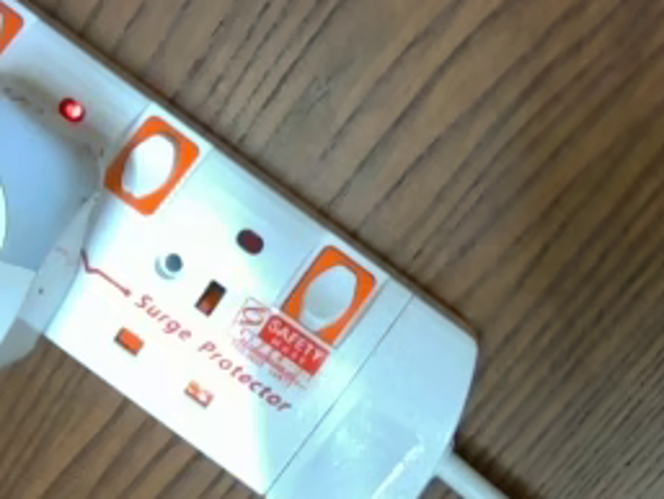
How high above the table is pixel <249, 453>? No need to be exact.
1 inch
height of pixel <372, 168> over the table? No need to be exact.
0 inches
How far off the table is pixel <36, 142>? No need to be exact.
2 inches
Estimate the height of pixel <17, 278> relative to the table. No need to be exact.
2 inches
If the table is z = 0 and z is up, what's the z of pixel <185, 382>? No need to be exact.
1 inch
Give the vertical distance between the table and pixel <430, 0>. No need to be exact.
0 inches
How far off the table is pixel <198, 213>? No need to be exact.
1 inch
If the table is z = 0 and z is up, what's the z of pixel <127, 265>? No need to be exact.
1 inch
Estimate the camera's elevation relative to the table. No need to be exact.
9 inches
